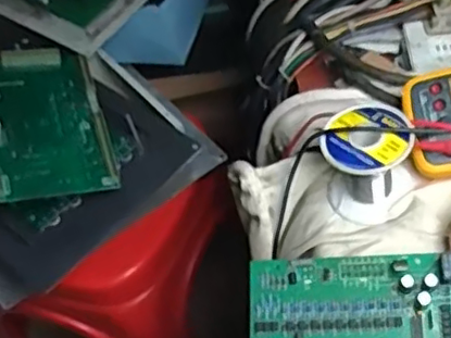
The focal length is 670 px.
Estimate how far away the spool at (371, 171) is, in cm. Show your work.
Edges: (370, 101), (369, 225)
True size ≈ 9.2 cm
Size in the image = sqrt((370 - 369)^2 + (225 - 101)^2) = 124 px
Distance from the camera = focal length * true size / size in the image = 670 * 9.2 / 124 = 49.7 cm
